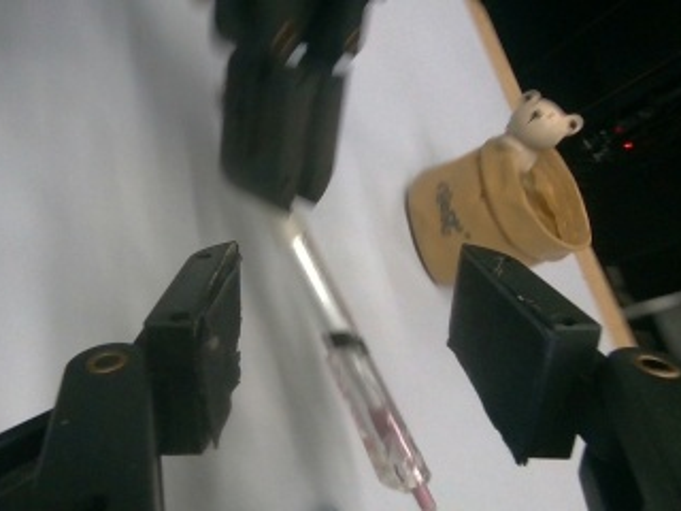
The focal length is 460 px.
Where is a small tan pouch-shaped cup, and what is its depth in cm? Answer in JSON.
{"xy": [501, 207], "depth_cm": 24.2}
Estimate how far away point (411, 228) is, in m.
0.298
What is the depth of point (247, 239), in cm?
22.2
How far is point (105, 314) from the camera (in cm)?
17.3
